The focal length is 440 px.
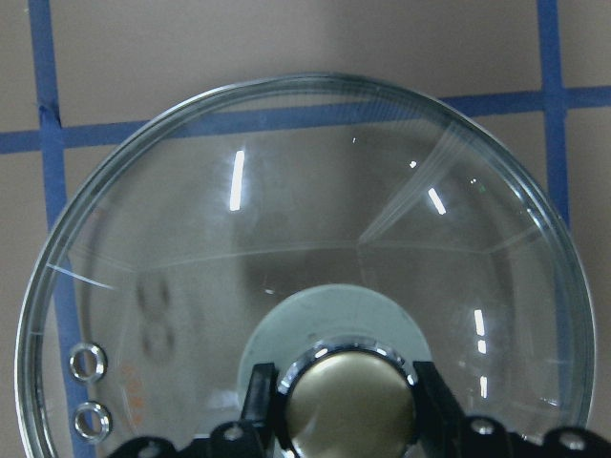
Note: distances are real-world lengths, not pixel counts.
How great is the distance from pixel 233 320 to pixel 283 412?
0.274ft

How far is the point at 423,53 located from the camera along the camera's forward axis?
210mm

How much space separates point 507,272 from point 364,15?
14.1 cm

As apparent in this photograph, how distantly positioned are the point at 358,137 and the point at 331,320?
9.2 centimetres

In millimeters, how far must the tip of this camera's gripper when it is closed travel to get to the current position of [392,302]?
37

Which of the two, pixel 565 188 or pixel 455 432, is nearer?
pixel 455 432

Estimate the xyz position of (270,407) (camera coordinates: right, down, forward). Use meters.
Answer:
(-0.012, 0.054, 0.133)

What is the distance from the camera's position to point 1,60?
205 mm

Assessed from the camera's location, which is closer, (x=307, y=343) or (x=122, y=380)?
(x=307, y=343)

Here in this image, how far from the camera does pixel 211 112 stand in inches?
8.11

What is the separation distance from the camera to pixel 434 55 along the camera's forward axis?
0.210m

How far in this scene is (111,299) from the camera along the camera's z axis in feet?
0.689

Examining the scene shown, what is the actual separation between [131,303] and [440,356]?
0.151m

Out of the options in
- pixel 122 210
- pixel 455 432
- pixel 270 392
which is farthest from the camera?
pixel 122 210

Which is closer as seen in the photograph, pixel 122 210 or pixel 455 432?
pixel 455 432

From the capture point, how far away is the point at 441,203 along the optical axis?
21.1 centimetres

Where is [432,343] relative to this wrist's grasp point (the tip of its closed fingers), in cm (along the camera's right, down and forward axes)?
(4.8, -0.2, 5.5)

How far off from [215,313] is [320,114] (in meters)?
0.107

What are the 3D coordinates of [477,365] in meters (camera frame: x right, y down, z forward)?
(0.082, 0.068, 0.216)

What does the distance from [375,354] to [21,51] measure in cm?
20.9

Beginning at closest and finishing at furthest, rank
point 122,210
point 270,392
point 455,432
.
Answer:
point 455,432
point 270,392
point 122,210

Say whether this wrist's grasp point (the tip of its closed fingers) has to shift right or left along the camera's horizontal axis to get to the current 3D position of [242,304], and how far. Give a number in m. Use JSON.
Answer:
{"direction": "left", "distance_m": 0.044}

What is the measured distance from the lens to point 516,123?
0.696 feet

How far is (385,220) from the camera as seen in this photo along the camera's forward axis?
0.212 m

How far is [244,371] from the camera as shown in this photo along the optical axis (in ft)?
0.528

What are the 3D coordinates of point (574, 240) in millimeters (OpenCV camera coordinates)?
(130, 6, 216)

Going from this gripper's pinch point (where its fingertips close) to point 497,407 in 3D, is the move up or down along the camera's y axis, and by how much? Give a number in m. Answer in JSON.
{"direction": "down", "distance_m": 0.030}
